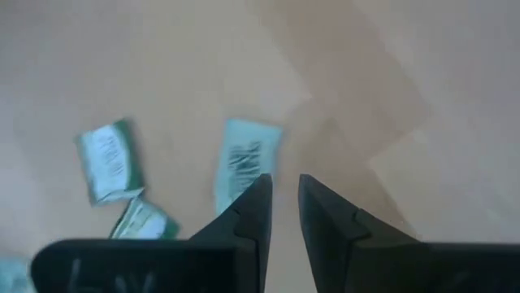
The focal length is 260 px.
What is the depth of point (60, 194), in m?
0.181
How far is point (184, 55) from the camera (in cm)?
17.0
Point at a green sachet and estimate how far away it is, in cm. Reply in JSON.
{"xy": [106, 143], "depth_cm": 17.6}
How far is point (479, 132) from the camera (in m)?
0.139
